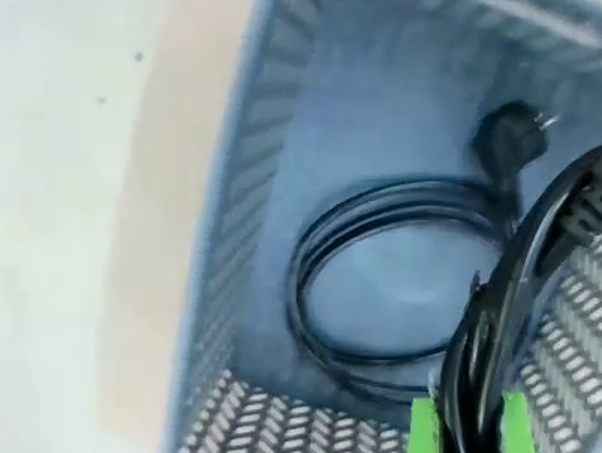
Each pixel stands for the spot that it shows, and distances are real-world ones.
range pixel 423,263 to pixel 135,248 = 20 centimetres
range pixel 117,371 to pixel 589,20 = 39 centimetres
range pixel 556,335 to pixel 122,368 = 32 centimetres
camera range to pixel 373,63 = 32 centimetres
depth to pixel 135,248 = 37 centimetres
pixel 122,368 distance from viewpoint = 40 centimetres
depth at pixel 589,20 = 20 centimetres
